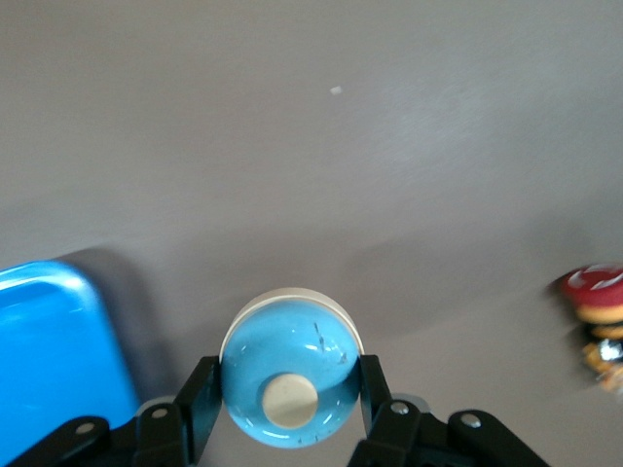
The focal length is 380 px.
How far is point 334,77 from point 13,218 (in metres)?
0.243

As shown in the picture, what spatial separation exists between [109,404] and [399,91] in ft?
0.977

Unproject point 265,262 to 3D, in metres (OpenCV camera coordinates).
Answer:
(-0.033, 0.019, 0.258)

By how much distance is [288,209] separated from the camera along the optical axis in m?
0.254

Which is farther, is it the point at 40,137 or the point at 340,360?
the point at 40,137

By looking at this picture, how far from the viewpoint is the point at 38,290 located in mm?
253

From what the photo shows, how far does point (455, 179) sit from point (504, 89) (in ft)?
0.215

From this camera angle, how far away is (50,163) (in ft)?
0.846

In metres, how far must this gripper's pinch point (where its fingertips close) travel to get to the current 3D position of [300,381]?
0.036

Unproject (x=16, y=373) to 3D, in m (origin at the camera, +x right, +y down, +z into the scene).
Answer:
(-0.215, 0.100, 0.270)

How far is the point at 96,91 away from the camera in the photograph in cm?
25.2

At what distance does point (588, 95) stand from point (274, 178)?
8.28 inches

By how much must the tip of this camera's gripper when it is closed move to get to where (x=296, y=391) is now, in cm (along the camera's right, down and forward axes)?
(0.5, -0.6, -3.4)

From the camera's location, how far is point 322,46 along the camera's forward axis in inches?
9.59

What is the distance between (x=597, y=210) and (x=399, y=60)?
163 millimetres

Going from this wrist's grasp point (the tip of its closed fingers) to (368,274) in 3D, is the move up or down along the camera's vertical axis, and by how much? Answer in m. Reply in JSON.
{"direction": "up", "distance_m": 0.033}

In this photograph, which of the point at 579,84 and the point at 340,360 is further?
the point at 579,84

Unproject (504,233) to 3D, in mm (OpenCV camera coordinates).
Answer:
(127, -1, 250)

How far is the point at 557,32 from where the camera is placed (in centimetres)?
23.7

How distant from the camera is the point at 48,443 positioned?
0.099 m

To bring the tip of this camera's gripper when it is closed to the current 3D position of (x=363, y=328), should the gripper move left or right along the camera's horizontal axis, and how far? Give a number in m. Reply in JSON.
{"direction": "right", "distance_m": 0.045}

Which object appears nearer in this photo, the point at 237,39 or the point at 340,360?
the point at 340,360

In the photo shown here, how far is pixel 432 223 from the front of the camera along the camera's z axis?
251mm

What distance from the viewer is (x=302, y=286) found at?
25.9 centimetres

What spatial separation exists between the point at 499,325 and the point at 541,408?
0.067m
